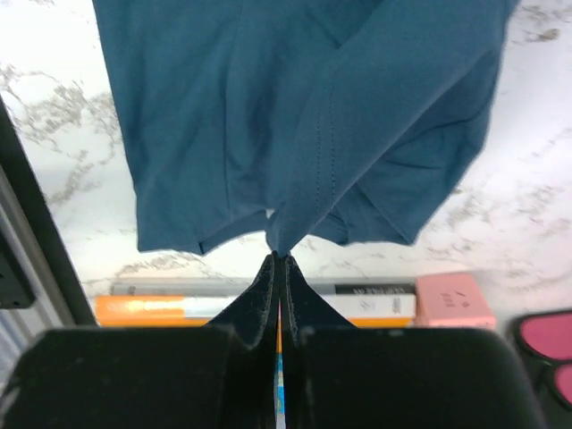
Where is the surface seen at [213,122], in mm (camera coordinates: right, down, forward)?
(-52, -68, 256)

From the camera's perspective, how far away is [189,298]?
343 millimetres

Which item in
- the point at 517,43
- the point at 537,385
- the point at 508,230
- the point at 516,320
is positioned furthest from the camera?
the point at 516,320

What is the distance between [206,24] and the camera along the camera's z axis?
22.2 cm

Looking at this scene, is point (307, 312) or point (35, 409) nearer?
point (35, 409)

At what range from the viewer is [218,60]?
9.24 inches

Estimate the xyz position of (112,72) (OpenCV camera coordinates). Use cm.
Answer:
(-11.7, -9.7, 23.5)

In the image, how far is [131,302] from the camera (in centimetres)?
34.0

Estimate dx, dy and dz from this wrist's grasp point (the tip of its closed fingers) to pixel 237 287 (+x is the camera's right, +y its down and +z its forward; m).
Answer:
(-0.046, 0.053, 0.209)

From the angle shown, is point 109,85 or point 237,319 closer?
point 237,319

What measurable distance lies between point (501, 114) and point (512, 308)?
0.835 ft

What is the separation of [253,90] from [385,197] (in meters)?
0.13

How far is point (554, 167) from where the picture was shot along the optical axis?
0.30 metres

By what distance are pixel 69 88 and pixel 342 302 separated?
0.30m

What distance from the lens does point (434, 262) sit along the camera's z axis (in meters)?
0.36

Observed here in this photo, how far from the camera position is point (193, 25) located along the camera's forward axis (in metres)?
0.22

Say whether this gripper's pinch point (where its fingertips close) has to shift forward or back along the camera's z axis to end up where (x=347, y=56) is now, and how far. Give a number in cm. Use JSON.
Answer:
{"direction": "forward", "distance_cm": 6.8}

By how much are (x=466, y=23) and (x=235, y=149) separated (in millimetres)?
168

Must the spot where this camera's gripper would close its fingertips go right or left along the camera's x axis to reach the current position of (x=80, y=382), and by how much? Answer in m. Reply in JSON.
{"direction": "left", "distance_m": 0.016}

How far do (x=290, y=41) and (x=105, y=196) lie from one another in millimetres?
200

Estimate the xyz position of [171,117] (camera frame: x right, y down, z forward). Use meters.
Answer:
(-0.083, -0.072, 0.256)

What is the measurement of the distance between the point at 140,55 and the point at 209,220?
12.8 centimetres

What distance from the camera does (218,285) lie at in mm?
361

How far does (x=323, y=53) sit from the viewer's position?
9.23 inches

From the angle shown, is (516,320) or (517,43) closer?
(517,43)

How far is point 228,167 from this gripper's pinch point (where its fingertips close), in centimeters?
13.9

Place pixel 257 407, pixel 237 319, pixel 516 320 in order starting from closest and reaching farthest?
1. pixel 257 407
2. pixel 237 319
3. pixel 516 320
